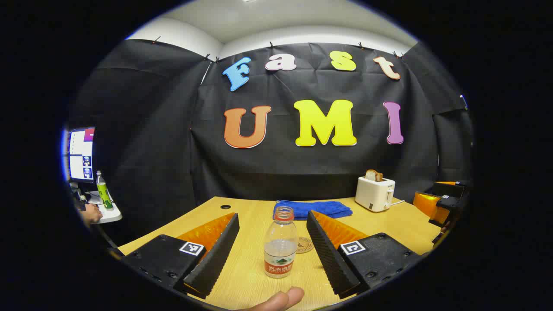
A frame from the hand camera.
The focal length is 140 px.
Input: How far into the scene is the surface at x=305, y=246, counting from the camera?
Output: Approximately 273 mm
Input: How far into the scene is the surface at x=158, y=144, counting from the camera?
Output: Approximately 541 mm
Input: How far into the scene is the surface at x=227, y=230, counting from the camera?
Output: Approximately 101 mm
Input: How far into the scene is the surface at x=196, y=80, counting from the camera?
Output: Approximately 715 mm
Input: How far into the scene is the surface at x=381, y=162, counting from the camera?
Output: Approximately 598 mm
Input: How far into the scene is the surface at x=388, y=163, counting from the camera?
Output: Approximately 583 mm
